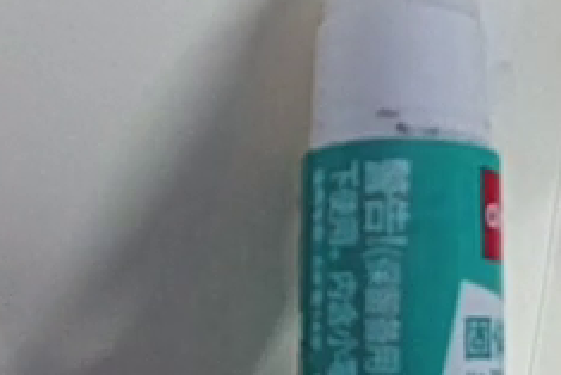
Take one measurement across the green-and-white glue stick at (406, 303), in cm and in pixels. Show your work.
Actual span ≈ 2.2 cm
Endpoints: (299, 303), (504, 303)
Span in pixels = 504 - 299 = 205 px
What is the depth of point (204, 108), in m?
0.099
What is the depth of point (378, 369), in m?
0.077
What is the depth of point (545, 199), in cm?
13.4
